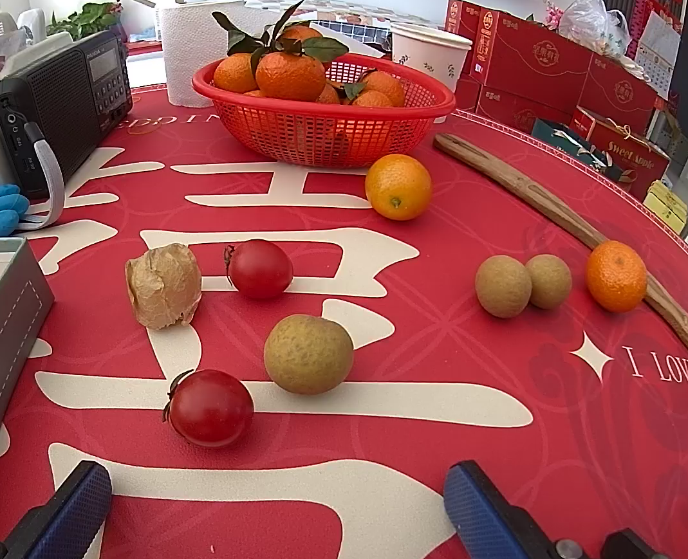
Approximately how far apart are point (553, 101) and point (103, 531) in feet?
5.05

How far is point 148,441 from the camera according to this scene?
0.10m

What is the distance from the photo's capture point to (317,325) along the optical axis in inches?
4.54

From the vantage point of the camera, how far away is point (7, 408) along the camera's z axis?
9.9 cm

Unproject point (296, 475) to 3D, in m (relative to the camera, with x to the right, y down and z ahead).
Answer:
(-0.013, 0.056, 0.104)

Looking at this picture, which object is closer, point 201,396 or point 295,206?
point 201,396

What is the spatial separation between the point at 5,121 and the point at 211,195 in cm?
13.7

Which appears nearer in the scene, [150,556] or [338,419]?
[150,556]

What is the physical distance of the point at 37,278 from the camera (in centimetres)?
12.1

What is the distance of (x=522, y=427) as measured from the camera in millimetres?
126

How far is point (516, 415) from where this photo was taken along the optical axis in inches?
5.08

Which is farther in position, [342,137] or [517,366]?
[342,137]

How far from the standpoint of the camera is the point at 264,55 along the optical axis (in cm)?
21.6

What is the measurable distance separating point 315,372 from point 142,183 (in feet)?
0.56

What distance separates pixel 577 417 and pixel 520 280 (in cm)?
5.9

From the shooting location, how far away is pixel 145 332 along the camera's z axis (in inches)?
5.23

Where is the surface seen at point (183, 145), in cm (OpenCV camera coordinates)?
(-10.6, -9.8, 24.9)
